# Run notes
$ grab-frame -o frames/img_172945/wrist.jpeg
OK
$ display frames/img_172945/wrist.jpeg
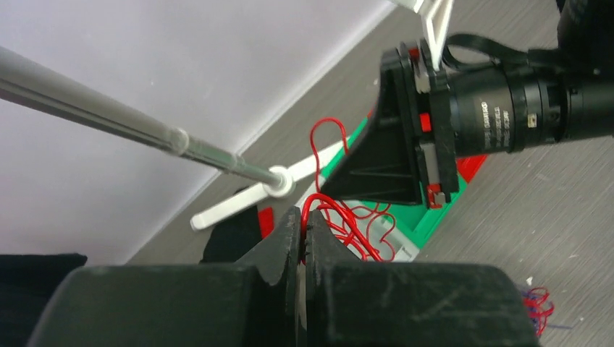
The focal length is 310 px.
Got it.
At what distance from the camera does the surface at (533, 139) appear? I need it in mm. 180
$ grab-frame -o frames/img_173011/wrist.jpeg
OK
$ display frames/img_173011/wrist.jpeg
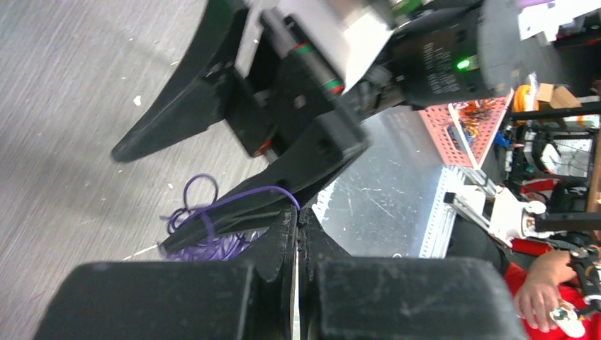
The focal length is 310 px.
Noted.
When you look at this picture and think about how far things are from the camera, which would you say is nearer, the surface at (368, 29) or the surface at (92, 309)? surface at (92, 309)
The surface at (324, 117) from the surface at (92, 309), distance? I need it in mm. 116
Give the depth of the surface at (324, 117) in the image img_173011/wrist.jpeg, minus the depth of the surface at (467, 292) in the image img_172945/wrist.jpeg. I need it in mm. 104
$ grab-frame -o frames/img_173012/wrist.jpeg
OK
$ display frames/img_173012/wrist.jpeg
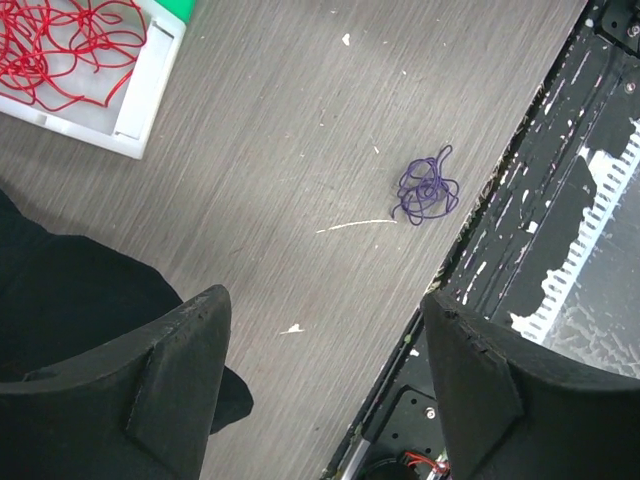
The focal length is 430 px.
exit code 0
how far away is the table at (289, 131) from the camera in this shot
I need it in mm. 408
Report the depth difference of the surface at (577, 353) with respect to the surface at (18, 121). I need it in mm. 74
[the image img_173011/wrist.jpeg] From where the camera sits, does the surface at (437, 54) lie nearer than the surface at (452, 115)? yep
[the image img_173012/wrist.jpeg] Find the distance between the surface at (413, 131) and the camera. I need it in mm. 421
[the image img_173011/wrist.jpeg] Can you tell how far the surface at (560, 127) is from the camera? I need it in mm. 3287
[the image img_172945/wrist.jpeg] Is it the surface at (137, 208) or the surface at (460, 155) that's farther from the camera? surface at (137, 208)
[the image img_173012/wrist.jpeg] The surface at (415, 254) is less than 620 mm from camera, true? yep
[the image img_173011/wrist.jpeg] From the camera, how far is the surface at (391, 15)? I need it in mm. 128
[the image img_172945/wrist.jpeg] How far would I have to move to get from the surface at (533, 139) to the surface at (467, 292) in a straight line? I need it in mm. 190
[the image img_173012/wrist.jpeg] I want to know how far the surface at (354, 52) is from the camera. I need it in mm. 409
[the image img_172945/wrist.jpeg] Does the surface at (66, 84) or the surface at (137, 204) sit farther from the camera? surface at (137, 204)
